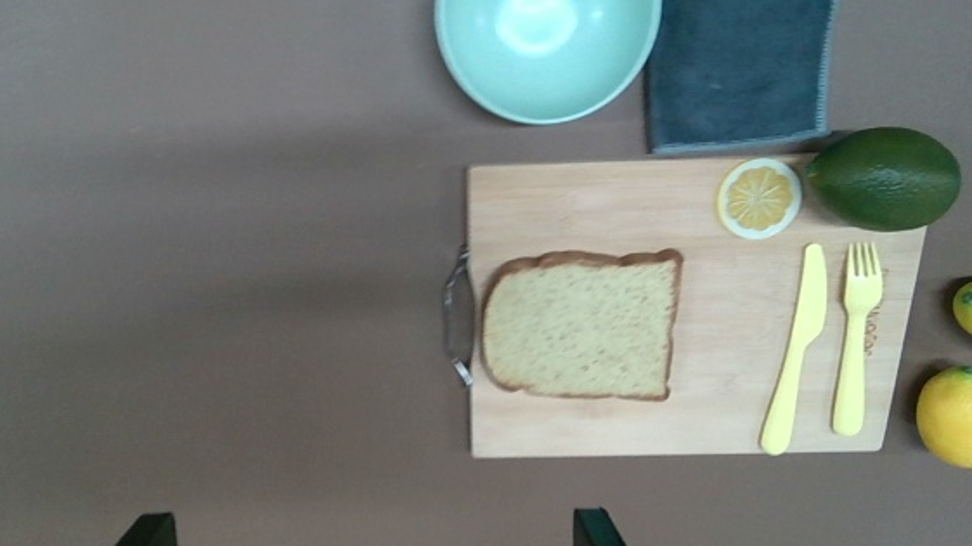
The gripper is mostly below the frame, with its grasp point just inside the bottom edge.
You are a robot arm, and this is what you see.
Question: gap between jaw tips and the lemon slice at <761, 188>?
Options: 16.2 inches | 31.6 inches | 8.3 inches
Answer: 16.2 inches

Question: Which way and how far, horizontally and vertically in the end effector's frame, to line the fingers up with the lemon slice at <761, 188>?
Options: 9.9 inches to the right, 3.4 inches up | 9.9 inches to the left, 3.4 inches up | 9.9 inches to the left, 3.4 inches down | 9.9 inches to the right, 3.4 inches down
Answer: 9.9 inches to the right, 3.4 inches up

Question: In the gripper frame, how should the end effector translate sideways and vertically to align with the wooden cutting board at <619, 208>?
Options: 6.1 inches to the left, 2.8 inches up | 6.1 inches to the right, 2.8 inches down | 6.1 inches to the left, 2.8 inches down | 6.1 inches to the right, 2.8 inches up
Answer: 6.1 inches to the right, 2.8 inches up

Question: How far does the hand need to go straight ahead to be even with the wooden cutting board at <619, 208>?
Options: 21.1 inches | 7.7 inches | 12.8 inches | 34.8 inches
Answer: 12.8 inches

